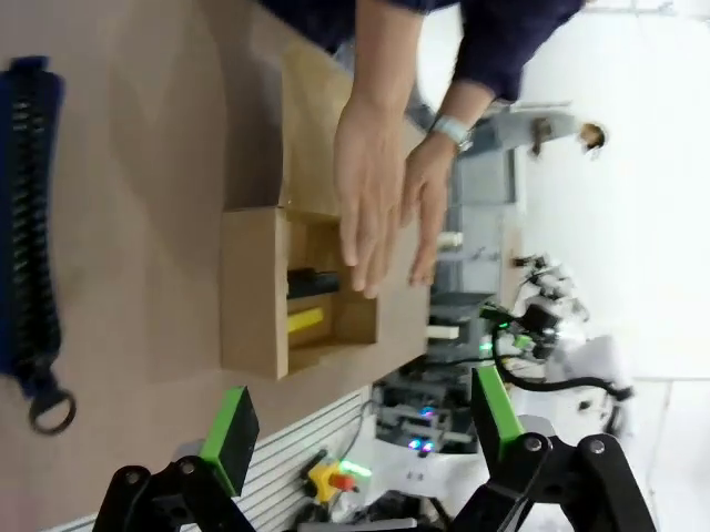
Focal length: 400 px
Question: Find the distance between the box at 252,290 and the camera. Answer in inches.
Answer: That's 16.5 in.

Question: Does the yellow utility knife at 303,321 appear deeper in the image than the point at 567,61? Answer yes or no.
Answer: No

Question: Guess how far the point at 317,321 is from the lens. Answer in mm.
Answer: Roughly 615 mm from the viewpoint.

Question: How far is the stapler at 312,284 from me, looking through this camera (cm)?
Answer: Maybe 53.7 cm.

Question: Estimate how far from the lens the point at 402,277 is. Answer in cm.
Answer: It's 90.3 cm away.

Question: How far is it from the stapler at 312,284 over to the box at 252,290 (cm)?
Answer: Close to 13.0 cm.

